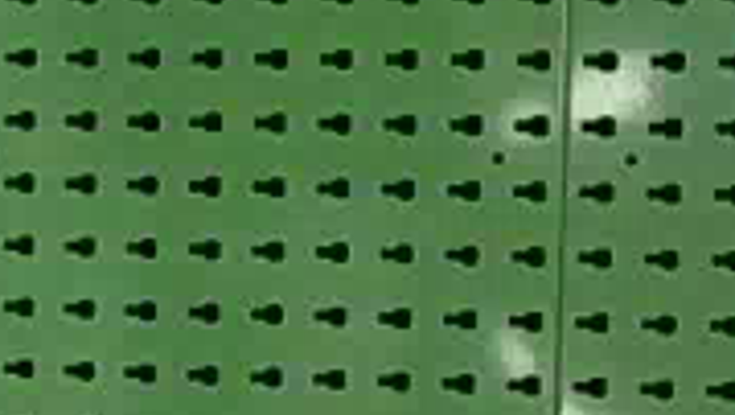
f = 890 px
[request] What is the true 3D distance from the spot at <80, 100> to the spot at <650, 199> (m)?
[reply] The distance from the spot at <80, 100> to the spot at <650, 199> is 0.438 m.
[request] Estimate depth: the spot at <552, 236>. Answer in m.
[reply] From where the picture was taken, the spot at <552, 236> is about 0.691 m away.
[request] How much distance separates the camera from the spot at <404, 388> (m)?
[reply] The spot at <404, 388> sits 0.697 m from the camera.
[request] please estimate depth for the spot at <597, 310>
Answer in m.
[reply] The spot at <597, 310> has a depth from the camera of 0.690 m.
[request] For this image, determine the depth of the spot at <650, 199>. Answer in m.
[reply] The distance from the camera to the spot at <650, 199> is 0.691 m.
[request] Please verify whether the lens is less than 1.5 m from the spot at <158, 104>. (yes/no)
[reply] yes
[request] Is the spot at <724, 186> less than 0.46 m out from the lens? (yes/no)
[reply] no
